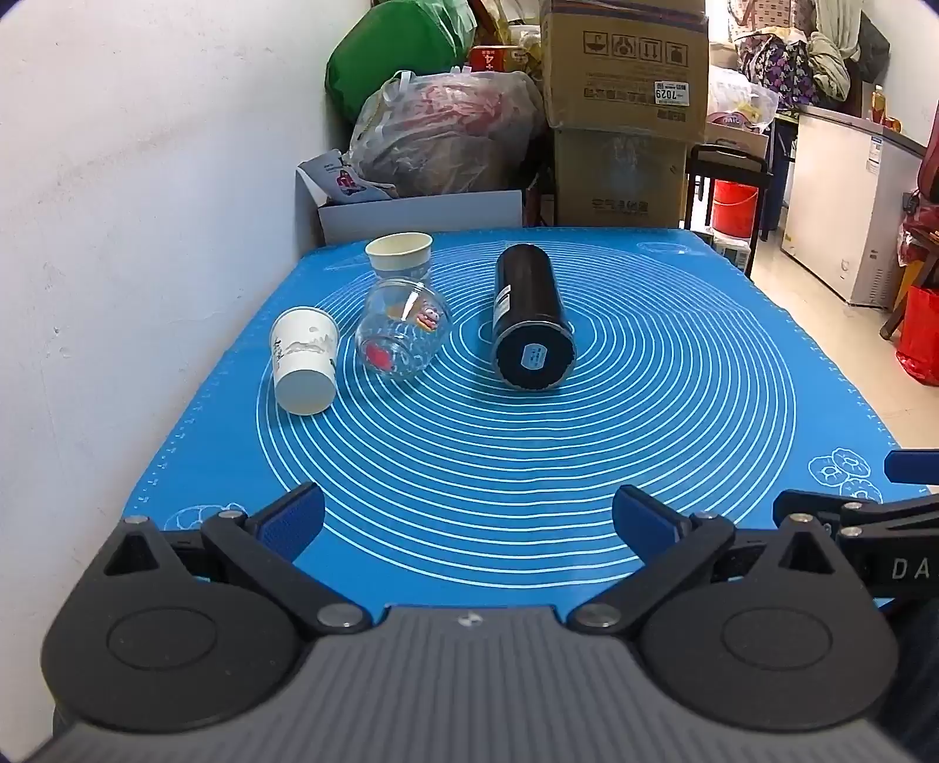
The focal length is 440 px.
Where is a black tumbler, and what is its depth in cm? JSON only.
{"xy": [530, 317], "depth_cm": 33.5}
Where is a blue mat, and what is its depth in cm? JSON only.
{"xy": [587, 470], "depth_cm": 29.2}
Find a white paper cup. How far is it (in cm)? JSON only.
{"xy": [304, 360], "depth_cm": 33.6}
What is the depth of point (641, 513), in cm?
11.3
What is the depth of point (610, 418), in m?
0.331
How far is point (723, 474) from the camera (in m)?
0.273
